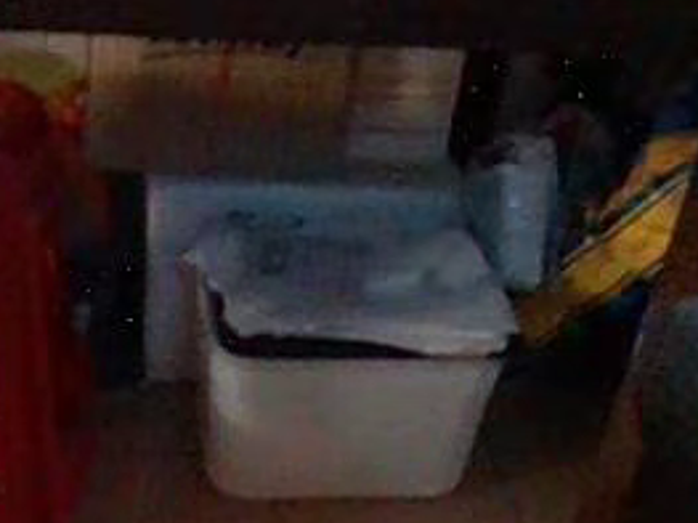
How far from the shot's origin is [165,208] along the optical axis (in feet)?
3.906

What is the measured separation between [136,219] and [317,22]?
0.604 meters

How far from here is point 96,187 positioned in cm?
120.5

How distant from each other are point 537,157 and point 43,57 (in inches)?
22.38

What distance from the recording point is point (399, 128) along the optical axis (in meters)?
1.255

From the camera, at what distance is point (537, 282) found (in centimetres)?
123.3

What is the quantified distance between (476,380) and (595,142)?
310mm

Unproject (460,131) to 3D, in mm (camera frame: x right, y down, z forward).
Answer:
(129, -156, 1314)

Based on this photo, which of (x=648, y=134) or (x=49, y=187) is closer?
(x=49, y=187)

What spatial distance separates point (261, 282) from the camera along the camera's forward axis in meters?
1.075

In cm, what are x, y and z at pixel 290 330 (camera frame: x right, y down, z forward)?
(-5.9, 6.6, 104.1)

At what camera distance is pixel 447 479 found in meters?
1.207

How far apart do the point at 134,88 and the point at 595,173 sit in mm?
514

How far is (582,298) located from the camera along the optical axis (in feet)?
3.995

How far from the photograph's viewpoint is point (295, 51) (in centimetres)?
115.0

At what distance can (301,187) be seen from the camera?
3.964 feet

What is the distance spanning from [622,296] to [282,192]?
1.258ft

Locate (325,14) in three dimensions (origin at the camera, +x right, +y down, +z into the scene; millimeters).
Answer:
(-17, -155, 680)

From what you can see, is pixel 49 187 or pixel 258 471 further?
pixel 258 471

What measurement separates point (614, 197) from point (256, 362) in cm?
41.7
